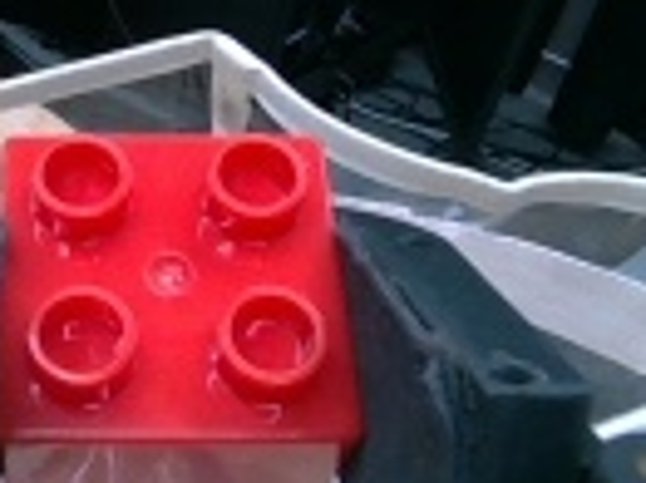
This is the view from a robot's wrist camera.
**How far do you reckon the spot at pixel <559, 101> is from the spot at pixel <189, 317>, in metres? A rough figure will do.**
2.20 m.

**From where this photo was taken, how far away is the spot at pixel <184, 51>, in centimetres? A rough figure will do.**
29 cm.

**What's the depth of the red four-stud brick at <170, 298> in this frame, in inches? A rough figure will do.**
4 in.

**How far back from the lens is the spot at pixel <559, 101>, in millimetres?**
2234 mm.

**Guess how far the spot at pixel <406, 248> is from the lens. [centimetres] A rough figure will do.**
10 cm.

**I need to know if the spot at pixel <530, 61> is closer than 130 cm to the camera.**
No.

